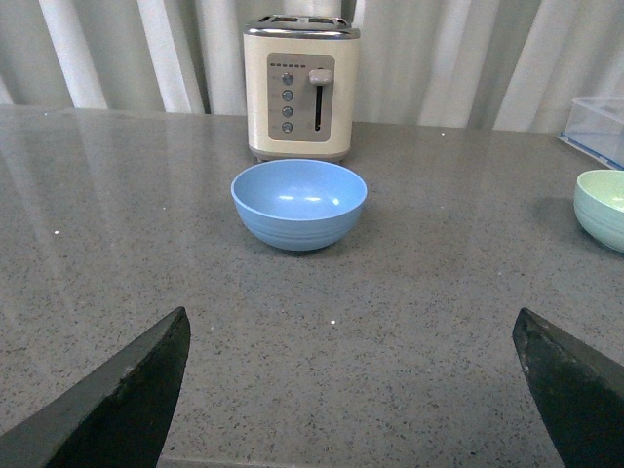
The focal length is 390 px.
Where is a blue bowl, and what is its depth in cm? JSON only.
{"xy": [299, 204], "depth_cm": 45.3}
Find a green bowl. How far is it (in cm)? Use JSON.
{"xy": [604, 207], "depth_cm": 38.7}
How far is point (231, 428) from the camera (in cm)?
23.5
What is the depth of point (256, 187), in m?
0.431
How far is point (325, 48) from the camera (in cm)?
48.2
